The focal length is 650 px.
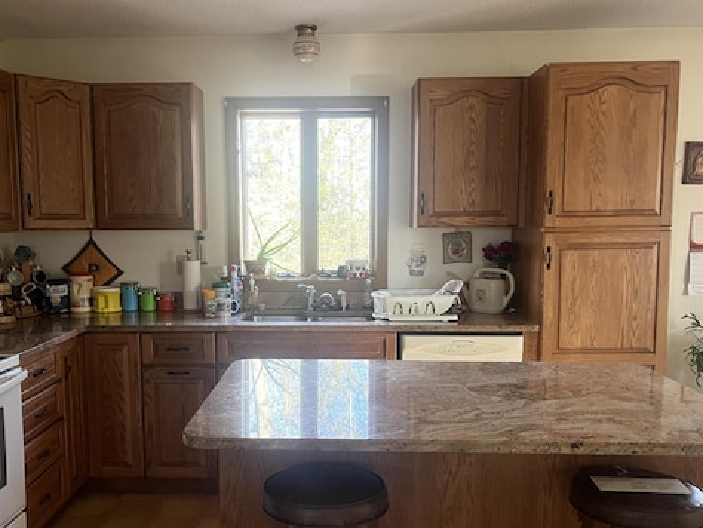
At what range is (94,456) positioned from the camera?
10.6 feet

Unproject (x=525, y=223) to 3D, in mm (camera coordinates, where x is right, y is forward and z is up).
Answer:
(913, 3498, 212)

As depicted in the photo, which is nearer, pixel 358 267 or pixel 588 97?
pixel 588 97

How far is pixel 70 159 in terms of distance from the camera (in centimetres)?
337

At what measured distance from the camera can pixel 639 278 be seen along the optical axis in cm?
325

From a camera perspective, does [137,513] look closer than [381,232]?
Yes

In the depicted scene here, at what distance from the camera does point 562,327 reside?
3.25 meters

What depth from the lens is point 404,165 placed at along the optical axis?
382 centimetres

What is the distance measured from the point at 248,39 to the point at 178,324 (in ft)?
5.56

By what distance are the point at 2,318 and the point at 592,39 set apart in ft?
11.6

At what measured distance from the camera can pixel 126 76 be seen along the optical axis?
12.2 feet

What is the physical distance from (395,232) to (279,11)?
4.47 feet

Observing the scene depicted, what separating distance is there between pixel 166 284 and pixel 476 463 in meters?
2.51

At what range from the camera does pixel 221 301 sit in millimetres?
3533

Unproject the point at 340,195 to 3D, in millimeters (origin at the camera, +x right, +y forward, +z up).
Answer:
(-71, 3902, 412)

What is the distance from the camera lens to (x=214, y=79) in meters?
3.74

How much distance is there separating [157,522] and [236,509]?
1.43 metres

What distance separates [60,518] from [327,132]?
2.53 m

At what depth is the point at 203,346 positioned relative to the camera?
3235 millimetres

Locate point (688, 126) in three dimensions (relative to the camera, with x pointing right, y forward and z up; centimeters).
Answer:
(188, 380, 76)

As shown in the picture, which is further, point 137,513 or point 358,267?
point 358,267
